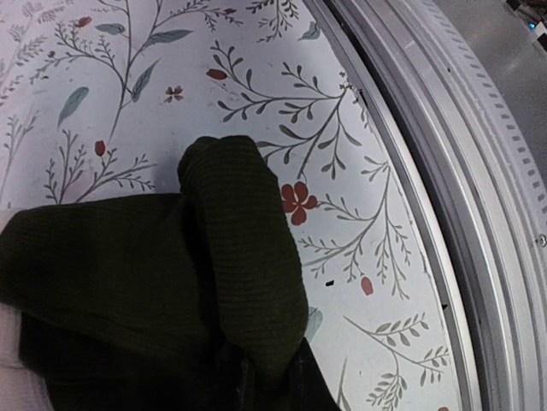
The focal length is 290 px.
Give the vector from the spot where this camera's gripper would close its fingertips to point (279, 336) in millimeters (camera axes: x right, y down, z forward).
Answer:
(2, -14, -17)

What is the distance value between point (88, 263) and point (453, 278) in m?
0.190

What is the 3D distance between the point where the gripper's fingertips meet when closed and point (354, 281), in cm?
4.9

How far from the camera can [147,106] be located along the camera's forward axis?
0.129 m

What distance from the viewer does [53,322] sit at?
77 millimetres

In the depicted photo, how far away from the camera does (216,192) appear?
0.081 m

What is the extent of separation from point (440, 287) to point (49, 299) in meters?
0.199

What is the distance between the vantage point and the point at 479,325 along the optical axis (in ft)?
0.477

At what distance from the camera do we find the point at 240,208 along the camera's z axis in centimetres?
8.1

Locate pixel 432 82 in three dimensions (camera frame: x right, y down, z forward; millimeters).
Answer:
(118, -87, 179)

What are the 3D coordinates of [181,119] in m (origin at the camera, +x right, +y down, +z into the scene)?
(-0.042, -0.039, 0.130)

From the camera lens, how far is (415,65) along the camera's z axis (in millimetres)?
182

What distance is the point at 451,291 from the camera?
15.0 cm

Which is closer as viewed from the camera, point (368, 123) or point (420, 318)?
point (420, 318)

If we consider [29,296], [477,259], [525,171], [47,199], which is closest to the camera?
[29,296]

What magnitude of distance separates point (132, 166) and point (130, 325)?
0.068 metres

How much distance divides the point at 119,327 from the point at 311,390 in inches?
2.58

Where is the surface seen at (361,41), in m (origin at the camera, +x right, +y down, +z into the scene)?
(0.067, -0.118, 0.187)

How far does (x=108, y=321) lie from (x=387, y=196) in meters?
0.134

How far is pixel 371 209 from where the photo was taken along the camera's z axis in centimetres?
13.5

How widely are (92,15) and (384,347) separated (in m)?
0.257

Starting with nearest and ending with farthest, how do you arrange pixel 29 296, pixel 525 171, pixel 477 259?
pixel 29 296 → pixel 477 259 → pixel 525 171

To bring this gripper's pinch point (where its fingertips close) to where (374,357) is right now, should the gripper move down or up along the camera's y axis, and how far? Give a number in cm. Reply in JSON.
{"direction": "down", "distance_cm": 1.8}

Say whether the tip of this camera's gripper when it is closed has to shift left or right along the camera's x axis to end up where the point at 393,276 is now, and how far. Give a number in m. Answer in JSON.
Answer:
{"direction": "right", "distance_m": 0.057}

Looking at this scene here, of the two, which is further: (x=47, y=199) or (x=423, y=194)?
(x=423, y=194)

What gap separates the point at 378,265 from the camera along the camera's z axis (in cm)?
12.6

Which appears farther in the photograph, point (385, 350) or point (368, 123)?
point (368, 123)
